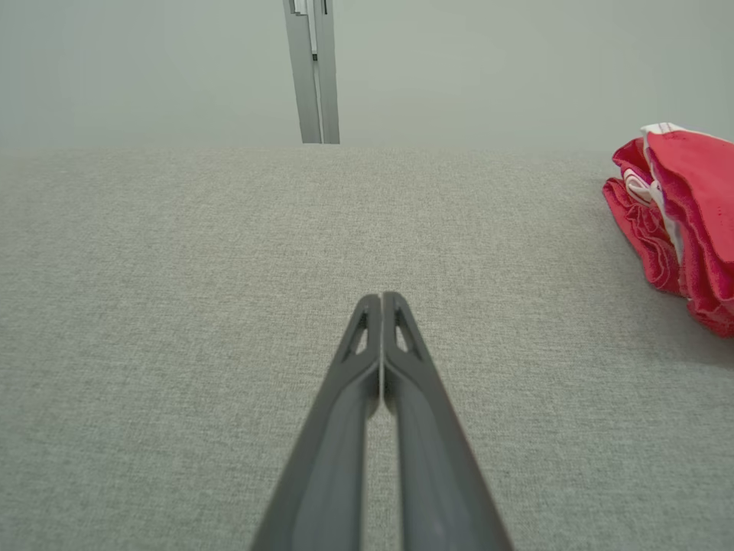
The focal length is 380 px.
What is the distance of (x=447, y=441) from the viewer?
63 millimetres

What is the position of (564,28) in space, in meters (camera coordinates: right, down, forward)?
(0.317, -0.397, 0.591)

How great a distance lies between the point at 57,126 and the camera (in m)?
0.778

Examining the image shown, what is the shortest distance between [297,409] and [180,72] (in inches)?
29.35

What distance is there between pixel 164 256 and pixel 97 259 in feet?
0.155

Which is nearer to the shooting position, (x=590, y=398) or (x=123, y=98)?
(x=590, y=398)

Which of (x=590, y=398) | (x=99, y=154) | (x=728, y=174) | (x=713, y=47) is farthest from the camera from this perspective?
(x=713, y=47)

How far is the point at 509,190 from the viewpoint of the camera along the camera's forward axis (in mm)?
328

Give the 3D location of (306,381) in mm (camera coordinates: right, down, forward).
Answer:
(-30, 53, 188)

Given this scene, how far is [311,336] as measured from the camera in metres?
0.206

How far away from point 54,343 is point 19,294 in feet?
0.205

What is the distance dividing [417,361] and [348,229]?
0.680 ft

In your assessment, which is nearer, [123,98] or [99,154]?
[99,154]

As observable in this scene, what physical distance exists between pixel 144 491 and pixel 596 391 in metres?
0.212

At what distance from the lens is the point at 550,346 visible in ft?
0.670

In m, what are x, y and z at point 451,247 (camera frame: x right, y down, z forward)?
(0.059, -0.019, 0.263)

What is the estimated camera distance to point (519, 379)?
0.190m

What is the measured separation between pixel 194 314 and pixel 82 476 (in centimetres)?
9.1

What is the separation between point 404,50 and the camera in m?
0.634

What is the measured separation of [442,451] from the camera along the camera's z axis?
0.062 m

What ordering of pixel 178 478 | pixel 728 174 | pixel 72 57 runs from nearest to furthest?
pixel 178 478, pixel 728 174, pixel 72 57

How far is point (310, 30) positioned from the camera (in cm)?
62.7
